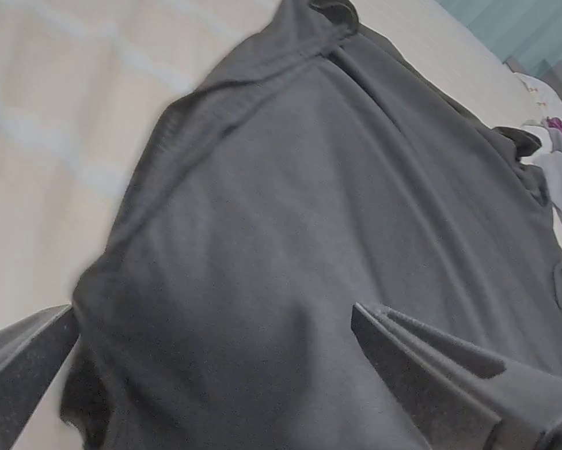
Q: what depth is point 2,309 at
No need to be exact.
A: Somewhere near 8 cm.
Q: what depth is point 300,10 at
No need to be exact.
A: Somewhere near 22 cm.
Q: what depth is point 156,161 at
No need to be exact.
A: Somewhere near 12 cm.
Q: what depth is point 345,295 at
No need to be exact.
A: Somewhere near 15 cm.
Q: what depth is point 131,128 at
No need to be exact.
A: Somewhere near 12 cm.
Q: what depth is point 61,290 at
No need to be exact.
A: Somewhere near 9 cm.
